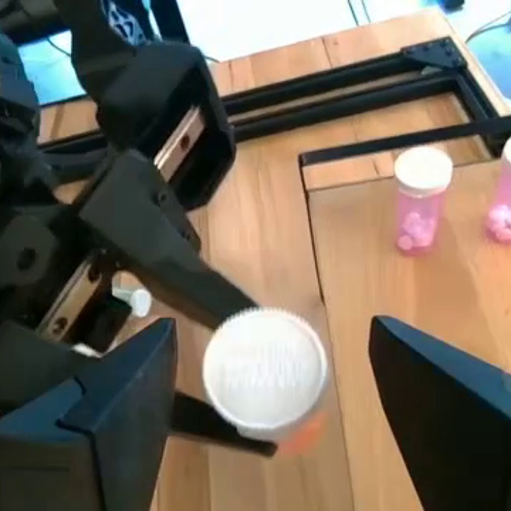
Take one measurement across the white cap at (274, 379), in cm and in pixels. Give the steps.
Actual span: about 2.9 cm
Edge pixels: (220, 325), (309, 414)
Apparent span = sqrt((309 - 220)^2 + (414 - 325)^2) = 126 px
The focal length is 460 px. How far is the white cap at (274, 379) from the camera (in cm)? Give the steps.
Depth = focal length * actual span / apparent span = 460 * 2.9 / 126 = 10.6 cm
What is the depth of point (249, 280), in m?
0.456
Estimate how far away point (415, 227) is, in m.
0.246
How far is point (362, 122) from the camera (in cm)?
54.4
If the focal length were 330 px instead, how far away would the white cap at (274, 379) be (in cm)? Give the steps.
Depth = focal length * actual span / apparent span = 330 * 2.9 / 126 = 7.6 cm
